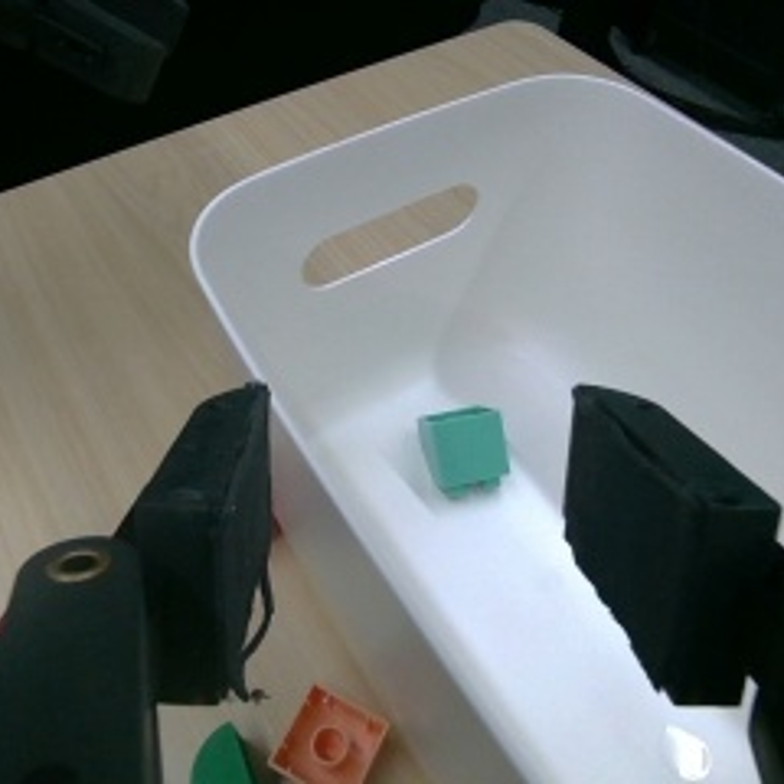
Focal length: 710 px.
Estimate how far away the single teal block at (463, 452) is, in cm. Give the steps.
Actual span ≈ 3.5 cm
Opposite edges: (425, 460), (506, 445)
Span in pixels = √((506 − 425)² + (460 − 445)²) = 82 px
Distance from the camera = focal length × actual span ÷ span in pixels = 710 × 3.5 ÷ 82 = 30.3 cm
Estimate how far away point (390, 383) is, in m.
0.347
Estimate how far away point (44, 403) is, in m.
0.359
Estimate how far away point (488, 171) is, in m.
0.285
